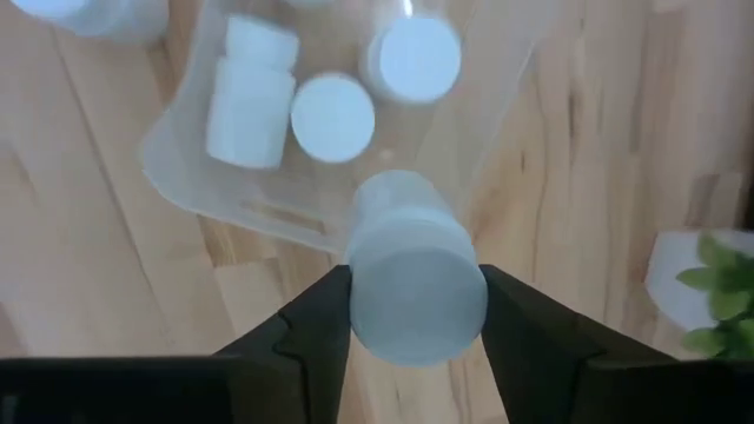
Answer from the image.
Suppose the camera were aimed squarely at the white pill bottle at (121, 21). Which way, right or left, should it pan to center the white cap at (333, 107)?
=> right
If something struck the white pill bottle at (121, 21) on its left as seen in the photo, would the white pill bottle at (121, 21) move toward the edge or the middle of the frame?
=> the middle
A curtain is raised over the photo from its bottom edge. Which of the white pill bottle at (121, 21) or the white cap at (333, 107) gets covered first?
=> the white cap
